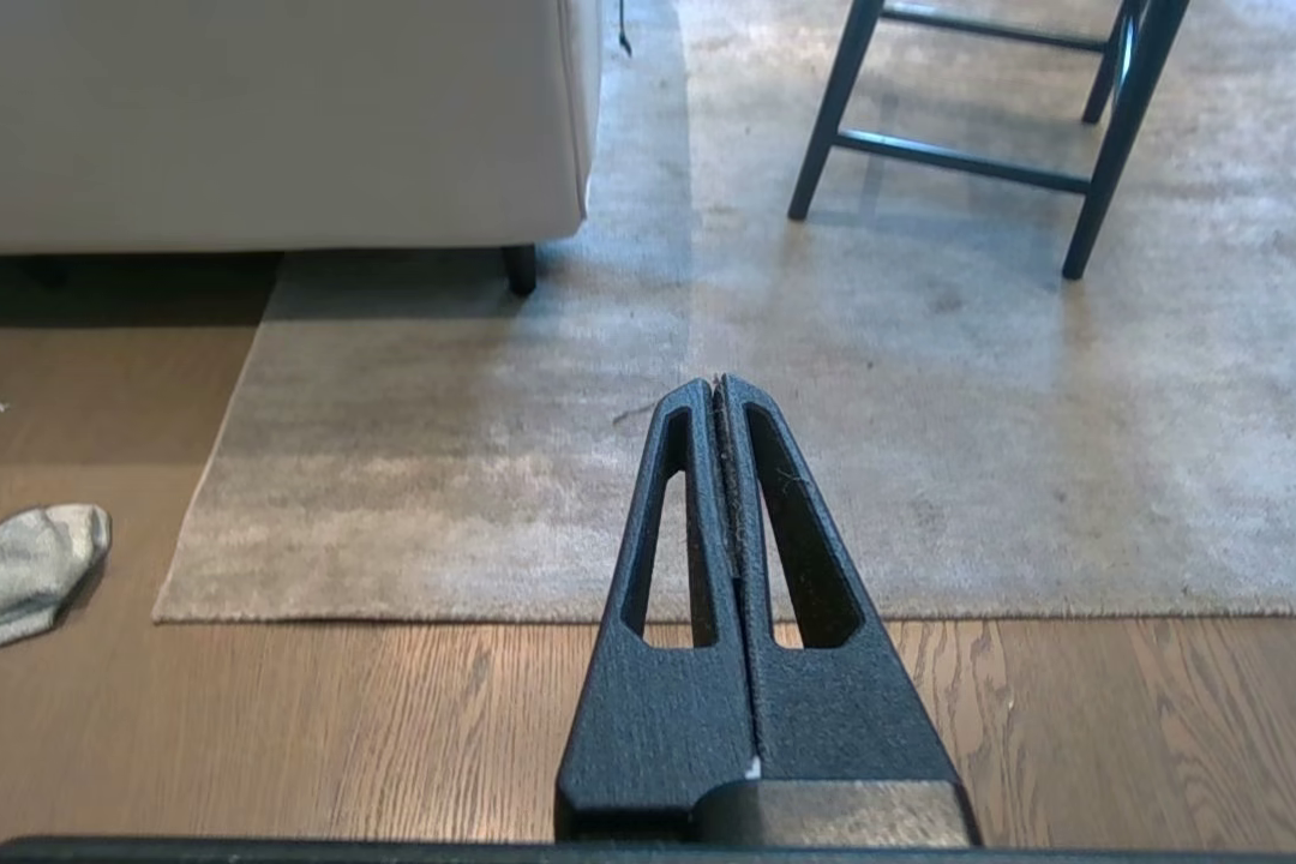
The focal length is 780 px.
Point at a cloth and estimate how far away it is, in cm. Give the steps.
Pixel: (23, 575)
Endpoints: (7, 517), (46, 630)
Size in the image = √((46 - 7)² + (630 - 517)²) = 120 px
Actual size ≈ 11.9 cm
Distance from the camera = focal length · actual size / size in the image = 780 · 11.9 / 120 = 77.3 cm
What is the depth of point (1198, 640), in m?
0.755
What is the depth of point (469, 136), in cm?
75.0
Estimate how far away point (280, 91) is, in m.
0.709
